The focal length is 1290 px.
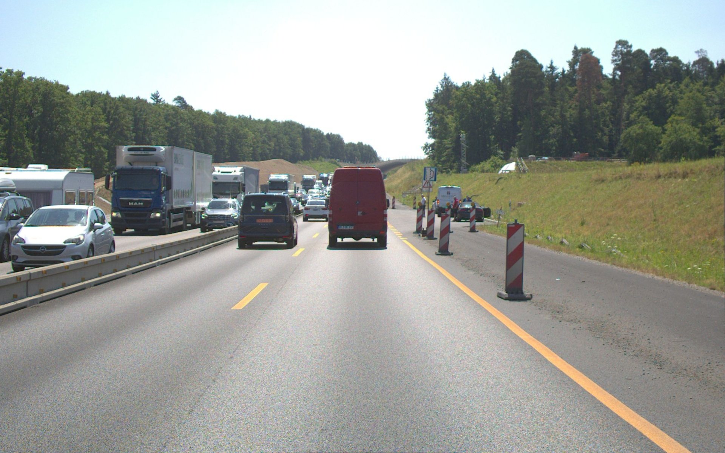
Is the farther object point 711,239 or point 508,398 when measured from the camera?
point 711,239

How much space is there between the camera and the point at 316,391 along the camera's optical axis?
34.8 ft

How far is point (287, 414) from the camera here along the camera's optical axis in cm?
943

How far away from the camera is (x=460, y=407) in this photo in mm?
9976

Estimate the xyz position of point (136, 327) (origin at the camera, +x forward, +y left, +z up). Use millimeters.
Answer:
(15888, 2749, -1283)

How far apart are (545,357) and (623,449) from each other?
4.88 metres

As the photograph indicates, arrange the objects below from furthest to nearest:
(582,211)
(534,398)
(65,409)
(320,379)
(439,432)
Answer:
(582,211) → (320,379) → (534,398) → (65,409) → (439,432)

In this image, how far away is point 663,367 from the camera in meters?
12.3

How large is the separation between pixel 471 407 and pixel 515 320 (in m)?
7.33

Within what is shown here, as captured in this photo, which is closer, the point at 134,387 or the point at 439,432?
the point at 439,432

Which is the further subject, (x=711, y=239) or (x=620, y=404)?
(x=711, y=239)

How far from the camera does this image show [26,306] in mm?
17816

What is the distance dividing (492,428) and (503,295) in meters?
13.1

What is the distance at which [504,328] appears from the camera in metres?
15.9

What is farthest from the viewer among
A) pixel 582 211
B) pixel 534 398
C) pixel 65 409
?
pixel 582 211

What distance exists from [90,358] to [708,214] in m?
32.7

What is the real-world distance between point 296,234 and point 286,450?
107 feet

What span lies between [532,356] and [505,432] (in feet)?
14.4

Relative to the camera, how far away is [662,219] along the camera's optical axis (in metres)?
47.8

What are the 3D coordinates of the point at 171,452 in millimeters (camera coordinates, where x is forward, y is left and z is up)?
(8009, 1166, -1416)

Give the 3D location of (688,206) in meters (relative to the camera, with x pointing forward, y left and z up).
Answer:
(46.68, -11.85, 0.56)

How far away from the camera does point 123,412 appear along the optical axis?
9456mm

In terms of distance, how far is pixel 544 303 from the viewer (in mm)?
19826
